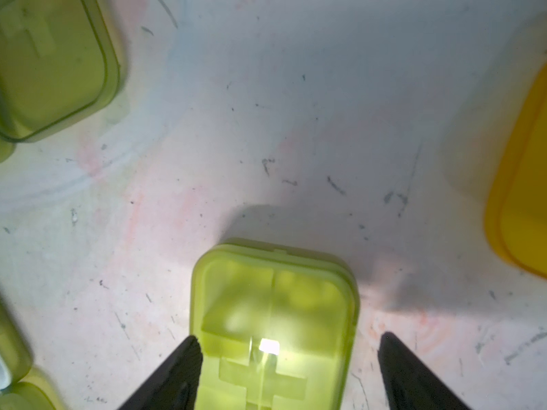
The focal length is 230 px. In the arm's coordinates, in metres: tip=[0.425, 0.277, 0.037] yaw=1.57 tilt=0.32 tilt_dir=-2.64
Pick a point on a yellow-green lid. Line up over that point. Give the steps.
Yellow-green lid: at (275, 308)
Going straight down, the gripper lands at: (285, 339)
Offset right in the image ≈ -0.004 m
Offset up in the image ≈ 0.012 m
Image right, in the arm's axes = (cos(yaw), sin(yaw)) = (cos(1.57), sin(1.57)) = (0.001, 1.000)
Image up, in the arm's axes = (-sin(yaw), cos(yaw)) = (-1.000, 0.001)
Move = offset right * image right + offset up * image up = -0.004 * (0.001, 1.000) + 0.012 * (-1.000, 0.001) = (-0.012, -0.004) m
Target = tip + move = (0.425, 0.277) + (-0.012, -0.004) = (0.413, 0.273) m
Distance to move = sqrt((-0.012)^2 + (-0.004)^2) = 0.013 m
Lined up to begin with (within 0.02 m)? 0.013 < 0.02, so yes
